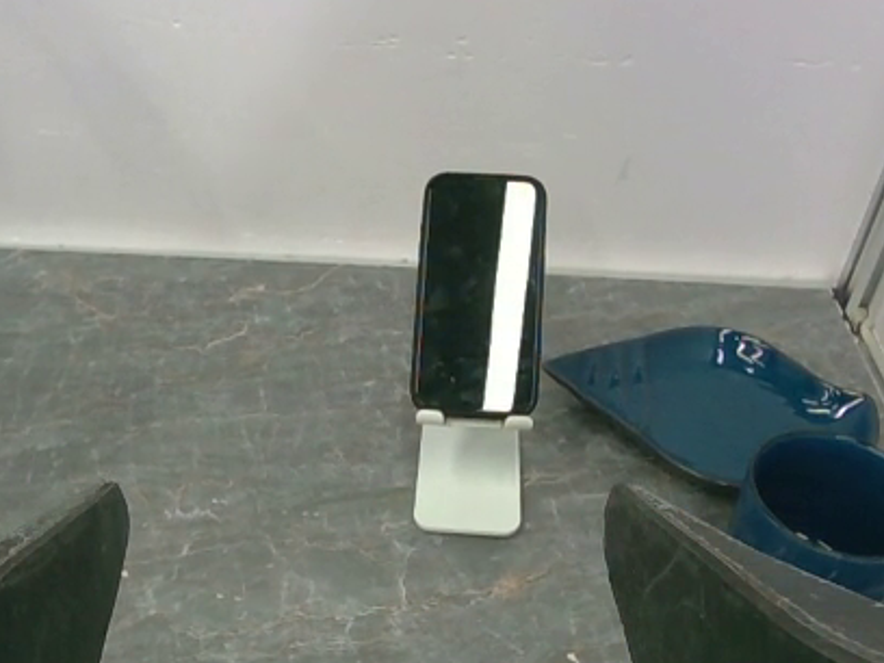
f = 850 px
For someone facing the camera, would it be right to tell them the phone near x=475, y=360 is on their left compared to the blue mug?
No.

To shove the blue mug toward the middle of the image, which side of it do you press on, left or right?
Right.

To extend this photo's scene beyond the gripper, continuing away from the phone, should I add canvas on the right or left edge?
Left.

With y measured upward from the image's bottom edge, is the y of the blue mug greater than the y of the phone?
No.

